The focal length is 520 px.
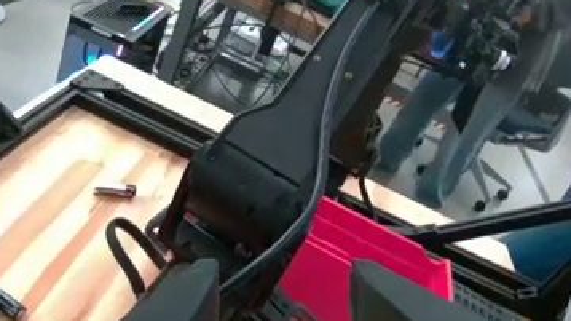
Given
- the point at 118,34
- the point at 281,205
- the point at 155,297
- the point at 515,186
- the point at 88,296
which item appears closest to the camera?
the point at 155,297

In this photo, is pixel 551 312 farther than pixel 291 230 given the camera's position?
Yes

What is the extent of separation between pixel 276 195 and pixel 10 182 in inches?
15.15

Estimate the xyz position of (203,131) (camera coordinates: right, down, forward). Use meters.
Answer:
(-0.123, -0.042, 0.762)

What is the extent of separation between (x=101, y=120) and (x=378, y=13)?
47.3 centimetres

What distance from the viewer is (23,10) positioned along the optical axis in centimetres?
287.6

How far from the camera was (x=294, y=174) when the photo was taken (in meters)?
0.302

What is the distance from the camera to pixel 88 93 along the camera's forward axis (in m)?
0.722

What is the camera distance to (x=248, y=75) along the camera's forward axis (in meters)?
2.870

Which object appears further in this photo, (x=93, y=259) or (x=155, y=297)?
(x=93, y=259)

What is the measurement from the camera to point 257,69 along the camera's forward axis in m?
2.868

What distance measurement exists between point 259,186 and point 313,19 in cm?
147.8

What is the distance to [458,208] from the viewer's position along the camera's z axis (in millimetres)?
2955

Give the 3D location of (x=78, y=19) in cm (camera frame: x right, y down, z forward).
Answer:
(-71.9, -48.7, 177.2)

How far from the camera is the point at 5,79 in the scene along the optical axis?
228.1cm

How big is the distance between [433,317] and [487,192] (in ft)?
10.912

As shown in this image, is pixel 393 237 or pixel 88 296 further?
pixel 393 237

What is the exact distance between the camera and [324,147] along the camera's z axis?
314 mm

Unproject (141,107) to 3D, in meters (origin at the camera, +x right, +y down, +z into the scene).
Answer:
(-0.214, -0.077, 0.757)

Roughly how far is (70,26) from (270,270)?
1.737 meters

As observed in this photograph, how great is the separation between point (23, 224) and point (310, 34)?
1.328m

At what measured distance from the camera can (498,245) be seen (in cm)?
87.8

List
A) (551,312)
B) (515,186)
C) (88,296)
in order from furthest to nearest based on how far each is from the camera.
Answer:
(515,186) → (551,312) → (88,296)
